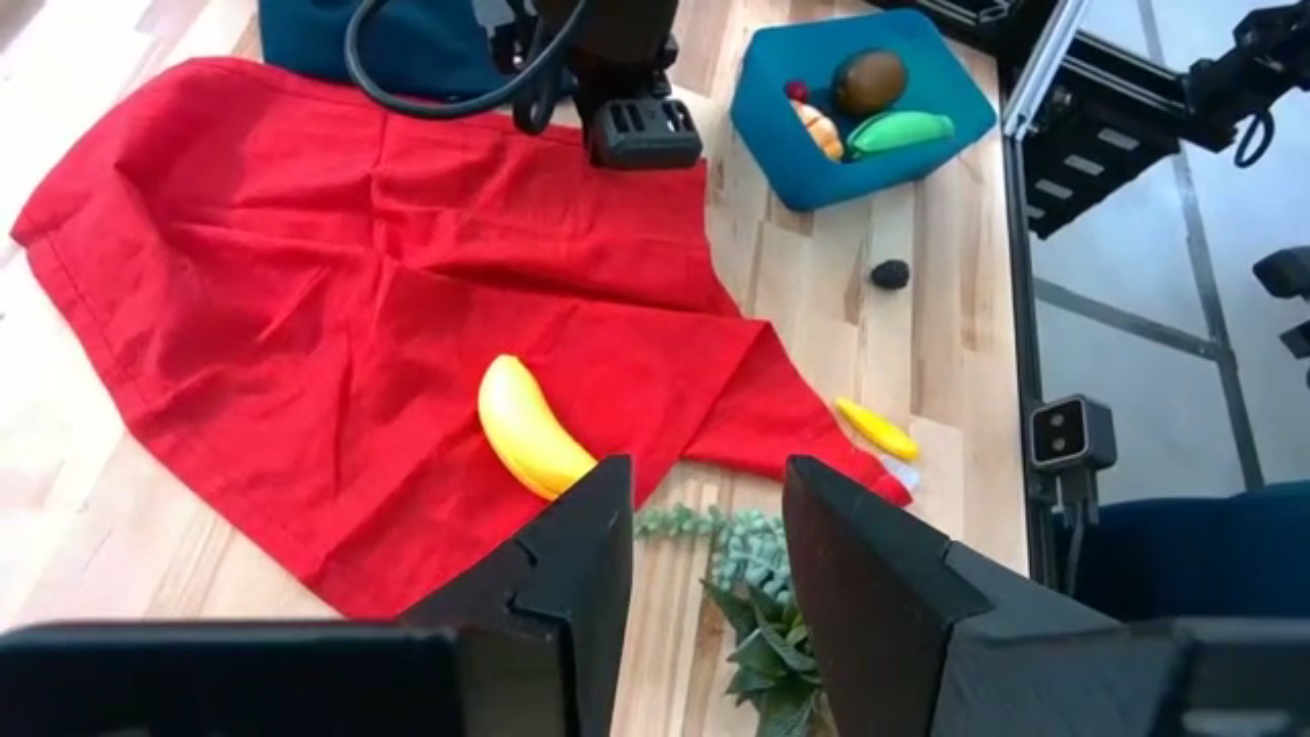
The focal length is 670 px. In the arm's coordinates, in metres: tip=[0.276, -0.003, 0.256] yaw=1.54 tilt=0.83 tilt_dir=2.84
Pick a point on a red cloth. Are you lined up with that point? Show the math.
Red cloth: at (301, 248)
Spot straight below the gripper: (536, 623)
Error right in the image ≈ -0.149 m
Error up in the image ≈ 0.192 m
Image right, in the arm's axes = (cos(yaw), sin(yaw)) = (cos(1.54), sin(1.54)) = (0.031, 1.000)
Image up, in the arm's axes = (-sin(yaw), cos(yaw)) = (-1.000, 0.031)
Move = error right × image right + error up × image up = -0.149 × (0.031, 1.000) + 0.192 × (-1.000, 0.031) = (-0.197, -0.143) m
Target = tip + move = (0.276, -0.003) + (-0.197, -0.143) = (0.079, -0.146) m
Length of the move = √((-0.197)² + (-0.143)²) = 0.243 m
Lined up (within 0.02 m)? 0.243 ≥ 0.02, so no
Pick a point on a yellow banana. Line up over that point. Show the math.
Yellow banana: at (875, 428)
Spot straight below the gripper: (536, 623)
Error right in the image ≈ 0.211 m
Error up in the image ≈ 0.126 m
Image right, in the arm's axes = (cos(yaw), sin(yaw)) = (cos(1.54), sin(1.54)) = (0.031, 1.000)
Image up, in the arm's axes = (-sin(yaw), cos(yaw)) = (-1.000, 0.031)
Move = error right × image right + error up × image up = 0.211 × (0.031, 1.000) + 0.126 × (-1.000, 0.031) = (-0.119, 0.215) m
Target = tip + move = (0.276, -0.003) + (-0.119, 0.215) = (0.157, 0.212) m
Length of the move = √((-0.119)² + 0.215²) = 0.246 m
Lined up to begin with (within 0.02 m)? 0.246 ≥ 0.02, so no
